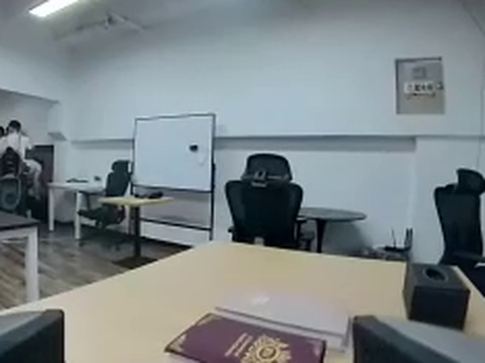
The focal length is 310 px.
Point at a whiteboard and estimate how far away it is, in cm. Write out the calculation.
Pixel: (175, 146)
Endpoints: (172, 186), (174, 116)
Span in pixels = √((174 - 172)² + (186 - 116)²) = 70 px
Real span ≈ 86.4 cm
Distance = focal length × real span / span in pixels = 310 × 86.4 / 70 = 382.6 cm
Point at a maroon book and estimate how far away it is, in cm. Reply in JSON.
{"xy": [243, 359], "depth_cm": 41.2}
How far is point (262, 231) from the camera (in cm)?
198.7
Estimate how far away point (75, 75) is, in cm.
507.4
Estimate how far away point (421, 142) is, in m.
2.62
